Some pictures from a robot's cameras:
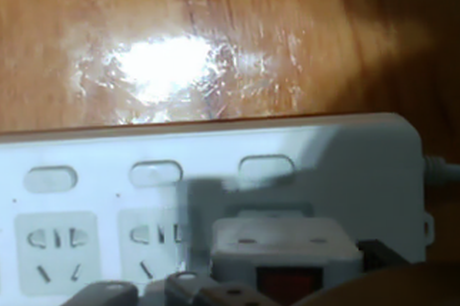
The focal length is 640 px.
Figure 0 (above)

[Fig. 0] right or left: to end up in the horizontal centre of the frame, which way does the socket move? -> Right.
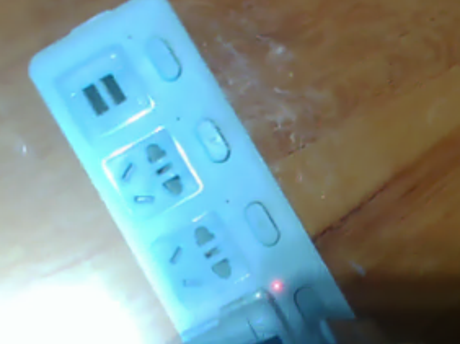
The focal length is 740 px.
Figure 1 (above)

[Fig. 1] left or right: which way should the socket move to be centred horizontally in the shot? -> Right.
